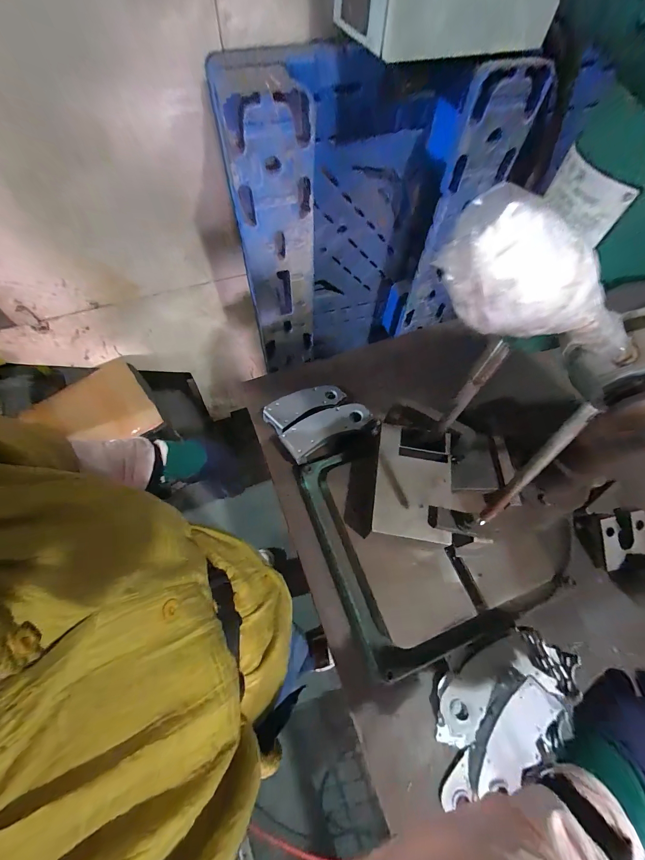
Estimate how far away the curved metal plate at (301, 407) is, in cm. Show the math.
Edge pixels: (265, 422), (337, 387)
Physical span ≈ 17.6 cm
Span in the image = √((337 − 265)² + (422 − 387)²) = 80 px
Focal length ≈ 330 px
Depth = focal length × physical span / span in the image = 330 × 17.6 / 80 = 72.6 cm
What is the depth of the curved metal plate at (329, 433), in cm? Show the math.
Edge pixels: (286, 451), (366, 408)
Physical span ≈ 17.7 cm
Span in the image = √((366 − 286)² + (451 − 408)²) = 91 px
Depth = focal length × physical span / span in the image = 330 × 17.7 / 91 = 64.2 cm
